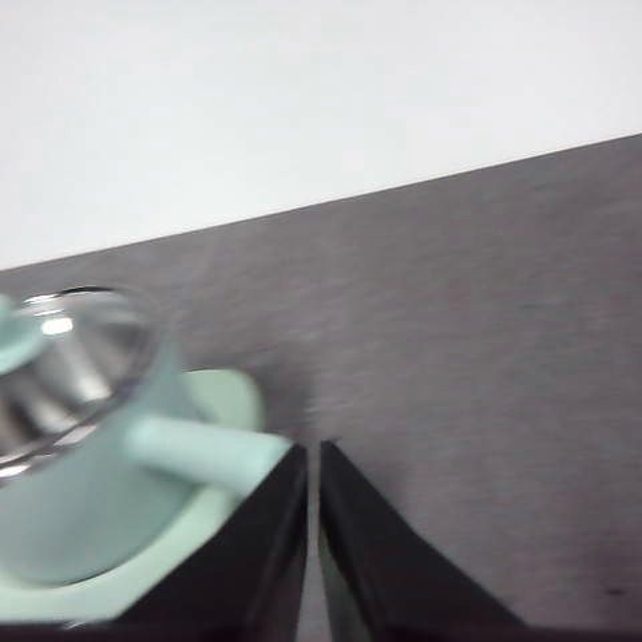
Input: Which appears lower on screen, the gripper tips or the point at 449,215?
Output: In the 2D image, the gripper tips appear lower than the point at 449,215.
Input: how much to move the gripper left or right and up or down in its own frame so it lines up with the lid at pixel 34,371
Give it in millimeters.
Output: Shift 147mm to the left and 70mm down.
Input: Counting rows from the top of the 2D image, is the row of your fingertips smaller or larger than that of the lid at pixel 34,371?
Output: The row number is larger for the fingertips.
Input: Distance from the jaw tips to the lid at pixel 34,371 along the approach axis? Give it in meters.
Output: Approximately 0.186m.
